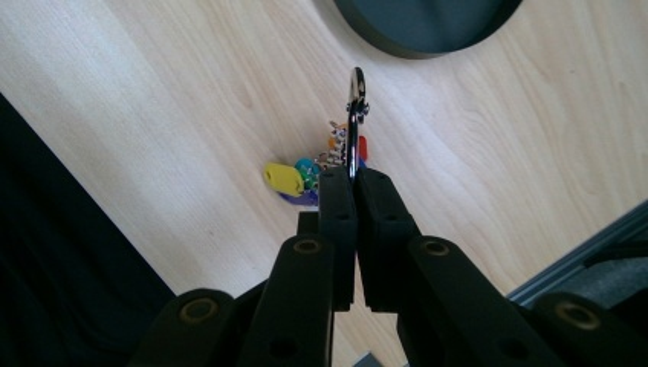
Checking: how far is the yellow cap at pixel (283, 179) from my camera right now? In cm, please. Round it. Write numbers in words. Twenty-five centimetres
Quick one: depth of the spot at pixel (187, 107)? In cm, please. Round it. Write numbers in words. Twenty-four centimetres
What's the z-distance of the spot at pixel (350, 25) from the camera? In cm, please. Round it. Write numbers in words. Twenty-four centimetres
Estimate depth: the spot at pixel (97, 38). In cm, please. Round it. Write numbers in words. Twenty-two centimetres
Tell me the distance from the camera to the spot at pixel (413, 133). In cm, please. Round it. Write numbers in words. Twenty-seven centimetres
Give me the depth of the spot at pixel (95, 245). In cm, please. Round it. Write numbers in words. Twenty-five centimetres
Along the viewing direction, how far away is the spot at pixel (280, 126)? In cm, please. Round it. Write numbers in words. Twenty-six centimetres
The spot at pixel (165, 97) — depth? In cm, please. Round it. Write numbers in words. Twenty-four centimetres
